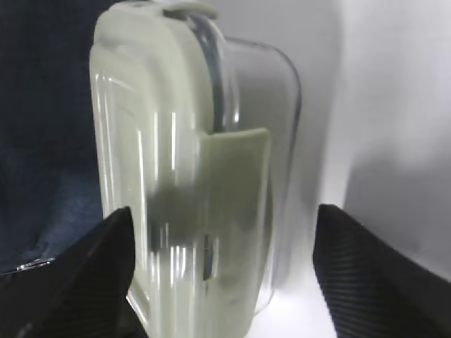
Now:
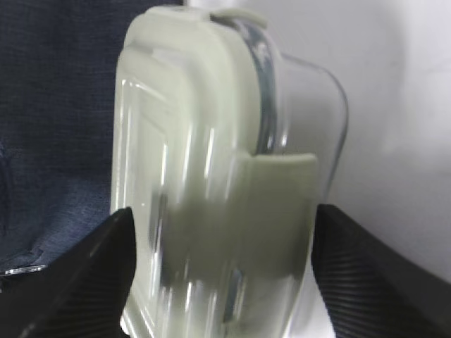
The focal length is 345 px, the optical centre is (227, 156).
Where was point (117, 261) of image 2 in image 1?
on the gripper
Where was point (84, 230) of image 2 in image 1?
[84, 219]
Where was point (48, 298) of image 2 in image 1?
on the gripper
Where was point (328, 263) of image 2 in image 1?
on the gripper
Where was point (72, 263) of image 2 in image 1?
on the gripper
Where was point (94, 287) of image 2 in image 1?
on the gripper
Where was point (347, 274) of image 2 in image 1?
on the gripper
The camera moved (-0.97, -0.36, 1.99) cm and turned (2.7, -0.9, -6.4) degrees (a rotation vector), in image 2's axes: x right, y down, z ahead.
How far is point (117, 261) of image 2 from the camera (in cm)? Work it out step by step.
Match in image 1: it moves with the camera, so can't triangulate
Depth by eye ~ 10.2 cm
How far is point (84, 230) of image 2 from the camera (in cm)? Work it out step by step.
Match in image 1: (84, 219)
Lens distortion: small
Corrected for the turn = (84, 219) rotated by (-2.7, 0.9, 6.4) degrees = (82, 219)
Parallax in y = 219 - 230 = -11 px
Pixels from centre = 219 - 156 = 63 px
Depth = (focal length * move down - pixels from centre * move ahead) / parallax = (345 * (-0.36) - 63 * 1.99) / (-11) = (-124.2 - 125.37) / (-11) = -249.57 / (-11) = 22.7 cm
